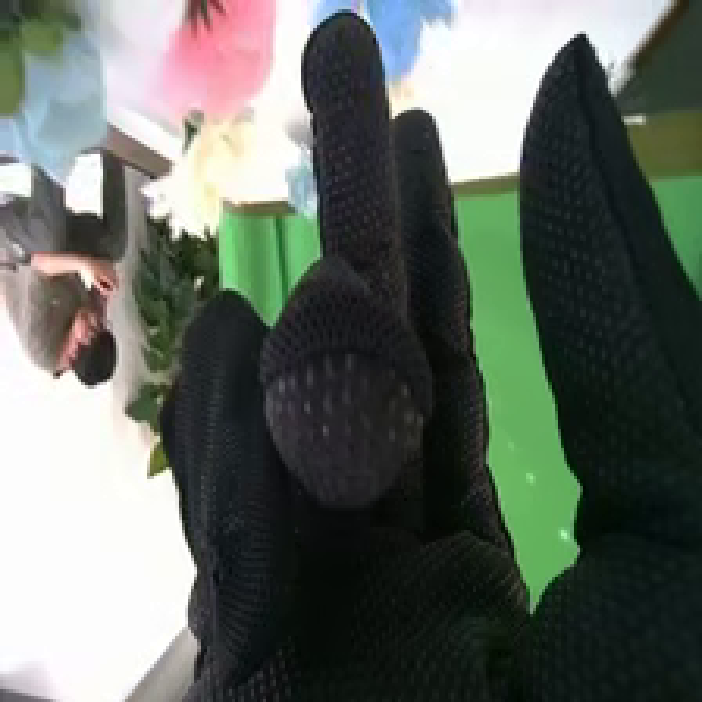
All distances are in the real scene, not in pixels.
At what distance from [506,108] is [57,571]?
3.405 metres

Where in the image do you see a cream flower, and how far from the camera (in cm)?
(205,180), 20.5 cm

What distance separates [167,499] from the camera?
2912mm

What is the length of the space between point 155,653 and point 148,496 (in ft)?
2.275

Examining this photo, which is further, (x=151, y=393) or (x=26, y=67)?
(x=151, y=393)

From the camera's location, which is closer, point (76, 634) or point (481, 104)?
point (481, 104)

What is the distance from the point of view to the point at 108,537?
2.556 meters

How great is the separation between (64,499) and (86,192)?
1322 millimetres

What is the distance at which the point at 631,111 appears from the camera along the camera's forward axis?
0.214 m

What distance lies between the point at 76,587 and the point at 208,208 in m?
3.206

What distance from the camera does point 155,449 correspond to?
2.847 meters

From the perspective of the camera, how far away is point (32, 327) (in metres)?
1.747

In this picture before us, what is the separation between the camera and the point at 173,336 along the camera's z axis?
2.701 meters

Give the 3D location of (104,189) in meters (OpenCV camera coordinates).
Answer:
(-1.435, -0.514, 2.017)

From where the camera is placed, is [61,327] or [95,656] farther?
[95,656]

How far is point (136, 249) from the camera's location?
2644mm

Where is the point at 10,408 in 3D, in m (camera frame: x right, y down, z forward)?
(-2.485, 0.246, 2.543)

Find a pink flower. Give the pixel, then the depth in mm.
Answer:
[220,54], 126 mm

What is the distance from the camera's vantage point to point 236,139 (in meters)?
0.217
